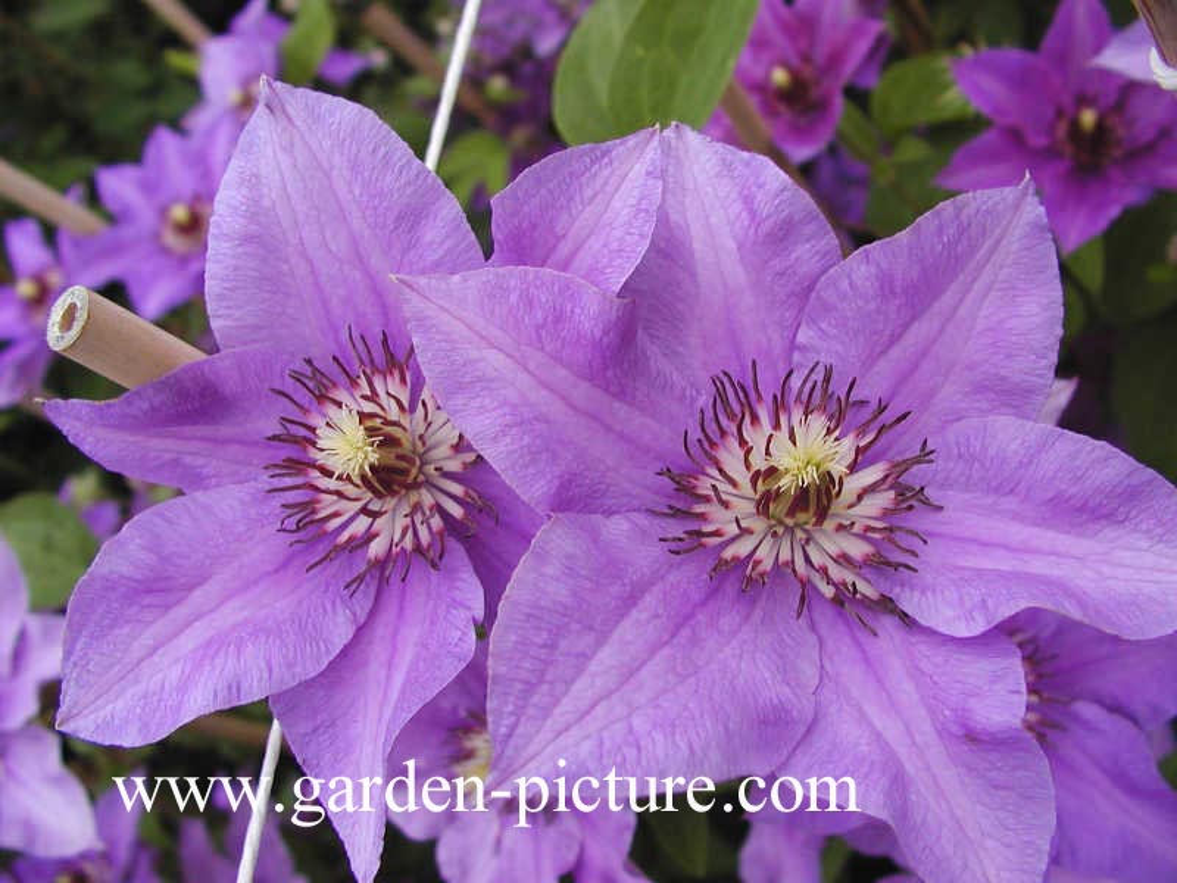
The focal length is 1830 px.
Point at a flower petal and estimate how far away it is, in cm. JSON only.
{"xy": [642, 660], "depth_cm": 27.2}
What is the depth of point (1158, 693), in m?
0.33
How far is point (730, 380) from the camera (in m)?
0.29
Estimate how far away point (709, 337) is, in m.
0.29
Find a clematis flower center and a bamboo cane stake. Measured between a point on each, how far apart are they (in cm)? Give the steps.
Clematis flower center: at (798, 487), depth ≈ 27.9 cm
Bamboo cane stake: at (114, 339), depth ≈ 27.8 cm
Gap in the image plane ≈ 10.7 cm
Depth gap = 27.9 - 27.8 = 0.1 cm
Distance = √(gap in the image plane² + depth gap²) = √(10.7² + 0.1²) = 10.7 cm
